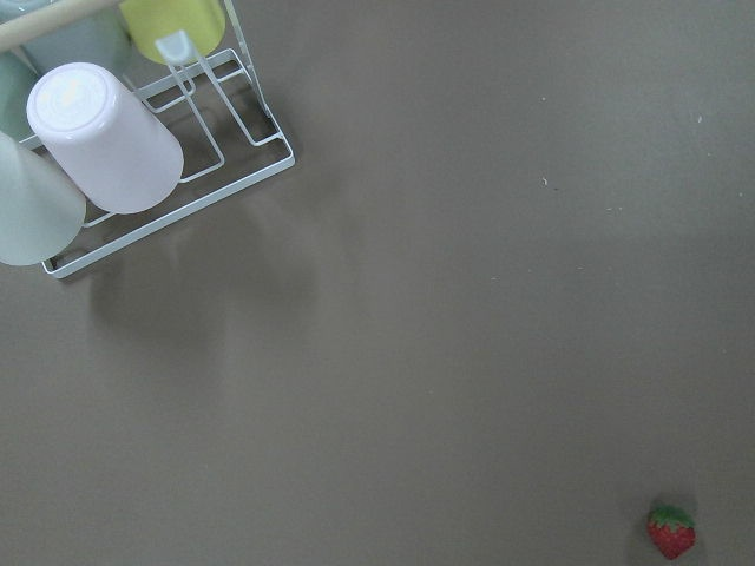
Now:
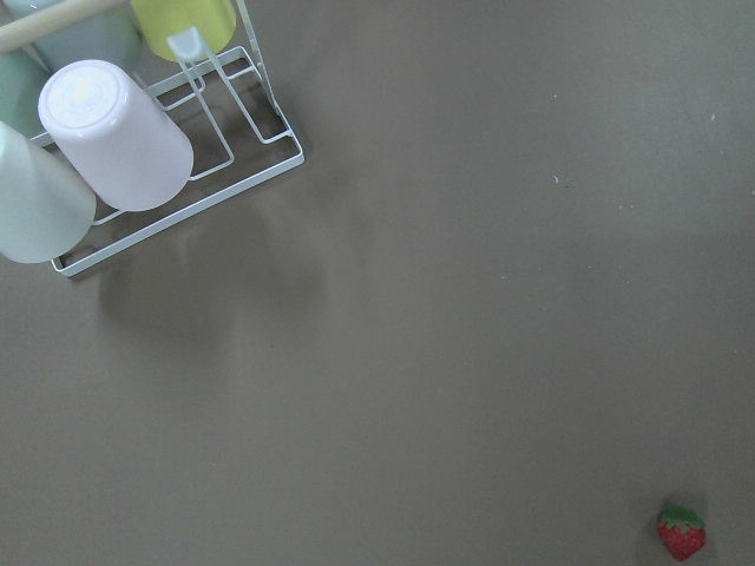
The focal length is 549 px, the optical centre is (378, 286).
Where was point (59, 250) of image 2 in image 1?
[49, 252]
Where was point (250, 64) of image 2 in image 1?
[240, 66]
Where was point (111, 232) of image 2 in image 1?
[102, 234]
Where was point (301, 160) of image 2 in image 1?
[292, 163]
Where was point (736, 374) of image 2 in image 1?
[724, 373]
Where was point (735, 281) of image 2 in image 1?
[723, 281]
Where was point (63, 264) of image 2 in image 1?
[53, 266]
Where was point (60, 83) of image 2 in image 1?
[48, 85]
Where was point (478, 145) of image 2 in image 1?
[468, 147]
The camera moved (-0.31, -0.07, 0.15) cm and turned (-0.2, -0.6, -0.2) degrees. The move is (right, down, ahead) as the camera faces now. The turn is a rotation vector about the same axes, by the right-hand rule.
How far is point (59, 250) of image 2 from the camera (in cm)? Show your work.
Match in image 1: (49, 252)
Lens distortion: small
Without the rotation = (49, 252) rotated by (0.2, 0.6, 0.2) degrees = (57, 249)
Parallax in x = 57 - 59 = -2 px, too small to triangulate
Depth by eye ≈ 37.5 cm
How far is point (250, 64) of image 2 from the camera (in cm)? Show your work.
Match in image 1: (240, 66)
Lens distortion: small
Without the rotation = (240, 66) rotated by (0.2, 0.6, 0.2) degrees = (247, 64)
Parallax in x = 247 - 250 = -3 px, too small to triangulate
Depth by eye ≈ 51.3 cm
